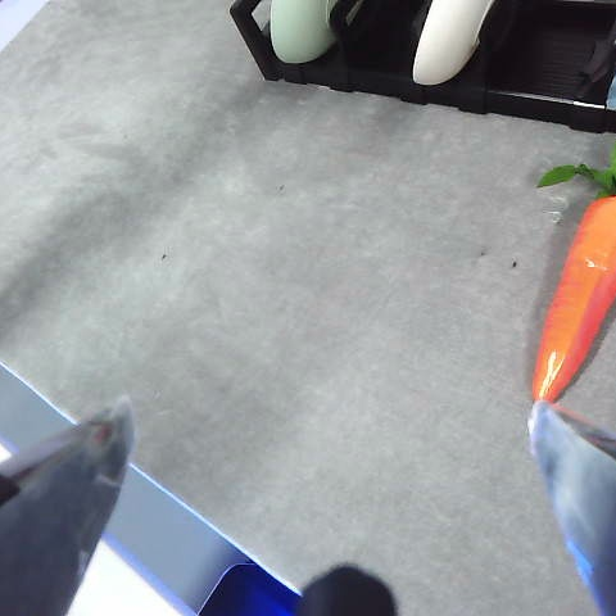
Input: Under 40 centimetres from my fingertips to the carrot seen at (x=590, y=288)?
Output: yes
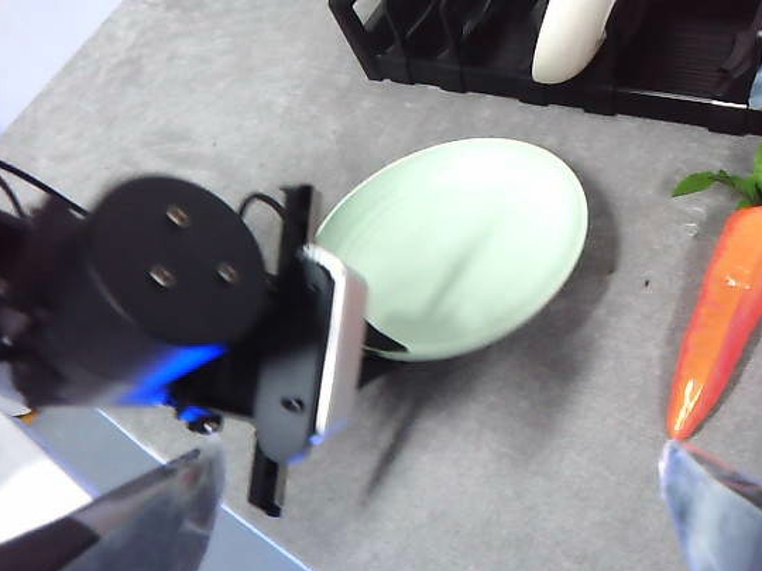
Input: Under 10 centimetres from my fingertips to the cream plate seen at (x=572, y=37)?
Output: no
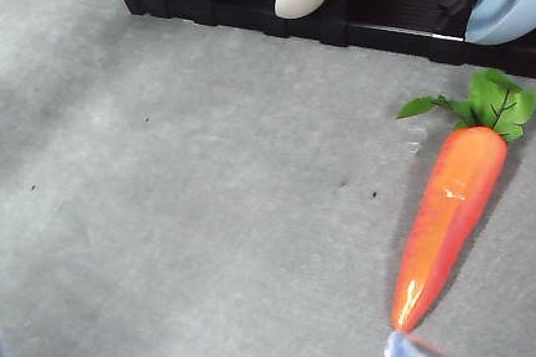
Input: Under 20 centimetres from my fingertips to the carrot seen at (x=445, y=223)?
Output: no
